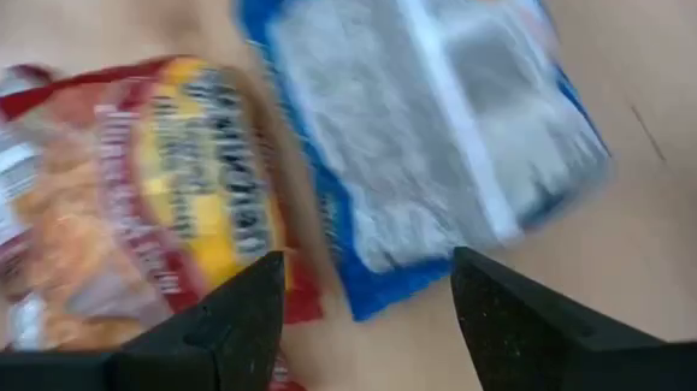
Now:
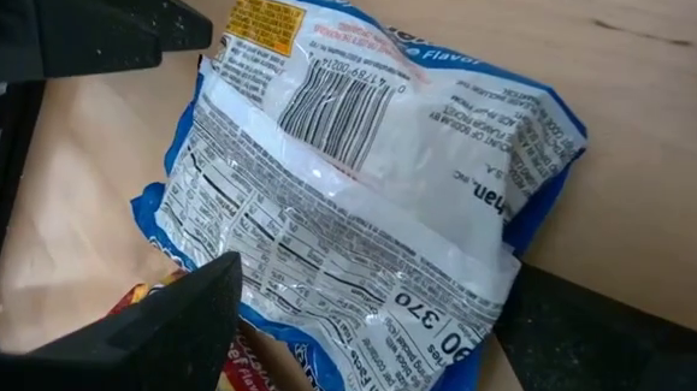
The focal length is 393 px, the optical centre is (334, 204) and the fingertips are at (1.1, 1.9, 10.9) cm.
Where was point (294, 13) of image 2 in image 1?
out of view
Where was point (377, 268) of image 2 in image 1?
[437, 180]
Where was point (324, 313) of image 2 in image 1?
[370, 182]
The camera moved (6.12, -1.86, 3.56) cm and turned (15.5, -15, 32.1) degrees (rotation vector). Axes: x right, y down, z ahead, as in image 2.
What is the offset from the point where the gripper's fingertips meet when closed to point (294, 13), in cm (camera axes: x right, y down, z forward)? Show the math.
Match in image 1: out of view, so can't triangulate
Depth by eye ~ 10.5 cm
Right of the camera = (x - centre x) * depth / focal length = (294 - 334) * 10.5 / 393 = -1.1 cm
Down from the camera = (y - centre y) * depth / focal length = (13 - 204) * 10.5 / 393 = -5.1 cm
From the fingertips = (right, down, depth) - fingertips = (-1.1, -5.1, 10.5) - (1.1, 1.9, 10.9) = (-2.2, -7.0, -0.4) cm
Is that point where the fingertips would close? no
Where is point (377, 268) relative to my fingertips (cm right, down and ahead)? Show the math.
Match in image 1: (437, 180)
Lens distortion: small
Corrected for the turn = (437, 180) rotated by (-15.5, 15, -32.1) degrees = (550, 198)
Shift in x = 550 - 377 = 173 px
Pixels from centre = 550 - 334 = 216 px
Depth = (focal length * move right - pixels from centre * move ahead) / shift = (393 * 6.12 - 216 * 3.56) / 173 = (2405.16 - 768.96) / 173 = 1636.2 / 173 = 9.5 cm
Right of the camera = (x - centre x) * depth / focal length = (377 - 334) * 9.5 / 393 = 1.0 cm
Down from the camera = (y - centre y) * depth / focal length = (268 - 204) * 9.5 / 393 = 1.5 cm
From the fingertips = (right, down, depth) - fingertips = (1.0, 1.5, 9.5) - (1.1, 1.9, 10.9) = (-0.1, -0.4, -1.4) cm
Is that point where the fingertips would close? yes
